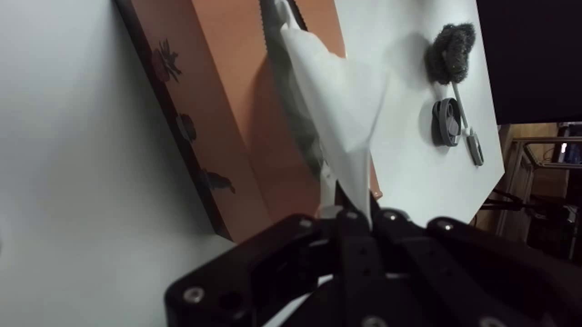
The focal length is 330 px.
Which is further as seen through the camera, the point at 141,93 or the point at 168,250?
the point at 168,250

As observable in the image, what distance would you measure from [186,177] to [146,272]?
0.090 metres

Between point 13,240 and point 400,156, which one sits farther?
point 400,156

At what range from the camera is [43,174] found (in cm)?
24.5

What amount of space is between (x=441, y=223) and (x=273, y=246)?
2.47 inches

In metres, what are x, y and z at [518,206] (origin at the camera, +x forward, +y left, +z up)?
(2.259, -1.527, -0.279)

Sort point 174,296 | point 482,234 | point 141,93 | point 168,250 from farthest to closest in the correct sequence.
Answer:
1. point 168,250
2. point 141,93
3. point 482,234
4. point 174,296

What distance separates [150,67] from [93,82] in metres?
0.044

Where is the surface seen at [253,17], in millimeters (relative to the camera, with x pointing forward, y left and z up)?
(206, 25, 92)

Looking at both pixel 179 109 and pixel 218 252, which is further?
pixel 218 252

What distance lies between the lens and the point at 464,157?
0.672 meters

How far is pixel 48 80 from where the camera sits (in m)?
0.244

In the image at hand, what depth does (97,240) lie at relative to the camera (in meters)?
0.269

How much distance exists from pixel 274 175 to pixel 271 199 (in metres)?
0.017

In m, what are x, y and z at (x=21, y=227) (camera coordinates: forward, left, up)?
(0.238, 0.194, -0.044)

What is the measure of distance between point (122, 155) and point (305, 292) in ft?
0.724

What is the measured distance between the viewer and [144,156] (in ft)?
0.946

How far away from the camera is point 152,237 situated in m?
0.296

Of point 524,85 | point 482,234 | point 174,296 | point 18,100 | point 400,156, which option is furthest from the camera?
point 524,85

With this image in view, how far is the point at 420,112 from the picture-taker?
560 mm

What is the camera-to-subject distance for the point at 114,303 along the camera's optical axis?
27.9 centimetres

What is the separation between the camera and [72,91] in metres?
0.253

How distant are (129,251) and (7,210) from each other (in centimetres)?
8.9
